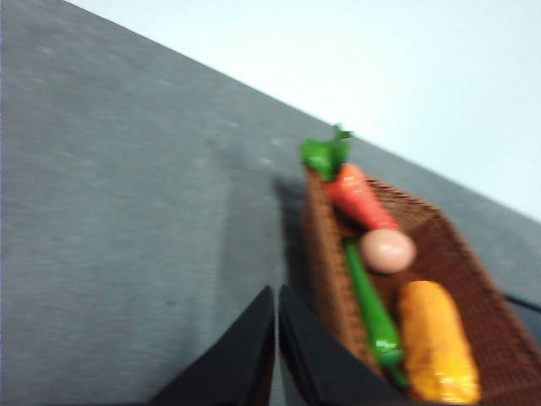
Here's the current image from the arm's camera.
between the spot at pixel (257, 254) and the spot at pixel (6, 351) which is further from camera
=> the spot at pixel (257, 254)
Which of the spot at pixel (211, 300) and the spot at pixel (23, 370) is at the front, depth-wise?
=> the spot at pixel (23, 370)
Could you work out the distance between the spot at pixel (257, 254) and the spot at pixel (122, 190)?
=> 5.0 inches
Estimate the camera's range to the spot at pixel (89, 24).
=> 23.2 inches
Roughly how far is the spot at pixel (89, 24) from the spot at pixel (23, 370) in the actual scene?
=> 22.0 inches
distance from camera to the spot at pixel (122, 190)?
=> 12.9 inches
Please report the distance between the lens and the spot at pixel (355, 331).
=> 8.8 inches
